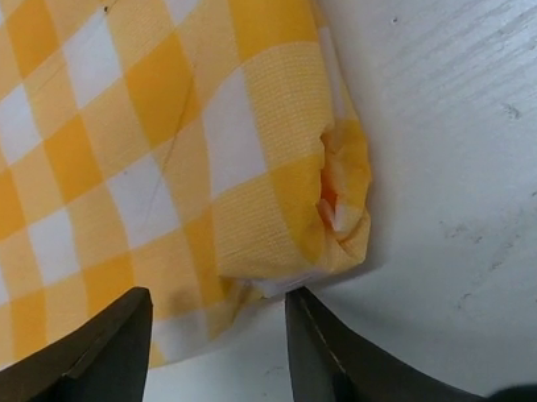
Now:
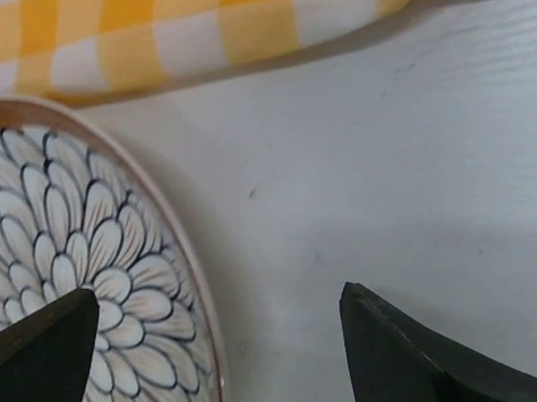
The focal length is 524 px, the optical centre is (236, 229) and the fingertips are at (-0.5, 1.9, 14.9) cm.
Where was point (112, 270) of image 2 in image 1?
out of view
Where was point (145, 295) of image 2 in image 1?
out of view
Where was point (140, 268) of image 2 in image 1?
out of view
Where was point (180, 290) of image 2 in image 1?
out of view
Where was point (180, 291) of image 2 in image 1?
out of view
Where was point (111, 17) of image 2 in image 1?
[20, 341]
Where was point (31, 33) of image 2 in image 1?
out of view
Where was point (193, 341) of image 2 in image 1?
out of view
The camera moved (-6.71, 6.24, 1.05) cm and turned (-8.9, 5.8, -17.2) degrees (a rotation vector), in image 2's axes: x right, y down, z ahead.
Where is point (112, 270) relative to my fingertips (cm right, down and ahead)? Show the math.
In image 1: out of view, so can't triangulate
Estimated depth ~ 22.0 cm
Right of the camera = (x - centre x) * depth / focal length = (112 - 236) * 22.0 / 524 = -5.2 cm
Down from the camera = (y - centre y) * depth / focal length = (270 - 229) * 22.0 / 524 = 1.7 cm
Offset = (right, down, depth) - fingertips = (-5.2, 1.7, 22.0) - (-0.5, 1.9, 14.9) = (-4.7, -0.2, 7.1) cm
Between the fingers? no
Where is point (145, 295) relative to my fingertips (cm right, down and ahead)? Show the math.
In image 1: out of view, so can't triangulate
Estimated depth ~ 21.3 cm
Right of the camera = (x - centre x) * depth / focal length = (145 - 236) * 21.3 / 524 = -3.7 cm
Down from the camera = (y - centre y) * depth / focal length = (295 - 229) * 21.3 / 524 = 2.7 cm
Offset = (right, down, depth) - fingertips = (-3.7, 2.7, 21.3) - (-0.5, 1.9, 14.9) = (-3.2, 0.8, 6.4) cm
Between the fingers? no
